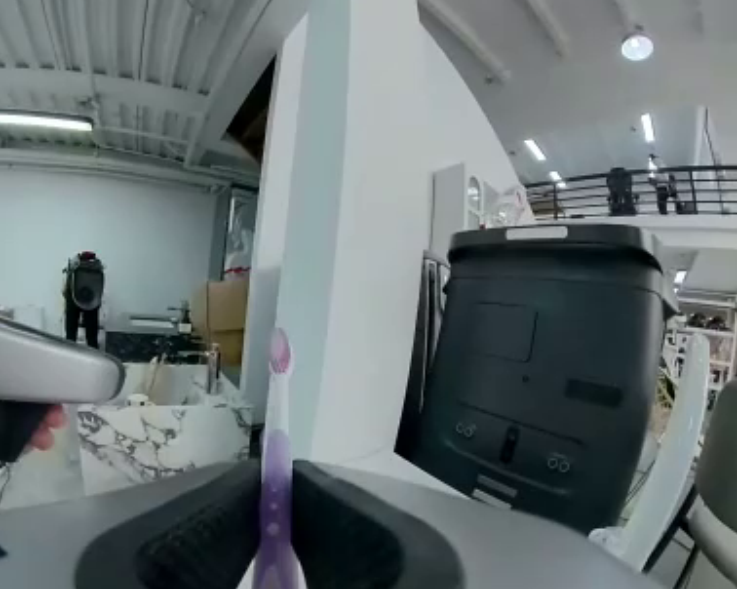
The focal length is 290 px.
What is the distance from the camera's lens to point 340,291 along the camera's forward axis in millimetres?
521

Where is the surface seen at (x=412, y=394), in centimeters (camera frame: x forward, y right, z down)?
(112.1, 17.7, 37.8)

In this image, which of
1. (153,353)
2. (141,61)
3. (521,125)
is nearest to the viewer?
(153,353)

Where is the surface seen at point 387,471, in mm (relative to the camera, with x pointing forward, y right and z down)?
(558, 53, 355)

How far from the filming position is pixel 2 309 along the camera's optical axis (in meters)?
1.711

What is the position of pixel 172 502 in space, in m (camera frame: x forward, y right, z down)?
(0.056, -0.048, 0.056)

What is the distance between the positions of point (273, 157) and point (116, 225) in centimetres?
286.7

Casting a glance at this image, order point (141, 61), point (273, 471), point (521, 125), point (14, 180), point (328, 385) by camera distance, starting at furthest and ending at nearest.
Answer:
point (521, 125) > point (14, 180) > point (141, 61) > point (328, 385) > point (273, 471)

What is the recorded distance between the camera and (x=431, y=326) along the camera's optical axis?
1.198 metres

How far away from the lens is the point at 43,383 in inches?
2.87

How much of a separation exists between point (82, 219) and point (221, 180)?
1.856 meters

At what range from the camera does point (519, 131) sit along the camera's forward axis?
5697mm

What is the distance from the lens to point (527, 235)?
624 mm

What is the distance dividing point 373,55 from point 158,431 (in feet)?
3.330

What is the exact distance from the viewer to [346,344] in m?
0.538

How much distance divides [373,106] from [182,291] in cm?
357.0

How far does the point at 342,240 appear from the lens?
0.519 meters

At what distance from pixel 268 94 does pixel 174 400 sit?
2338 mm

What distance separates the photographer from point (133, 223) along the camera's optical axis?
282.5cm

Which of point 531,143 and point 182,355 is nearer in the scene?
point 182,355

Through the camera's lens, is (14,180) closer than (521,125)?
Yes

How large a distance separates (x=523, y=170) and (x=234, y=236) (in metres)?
6.362
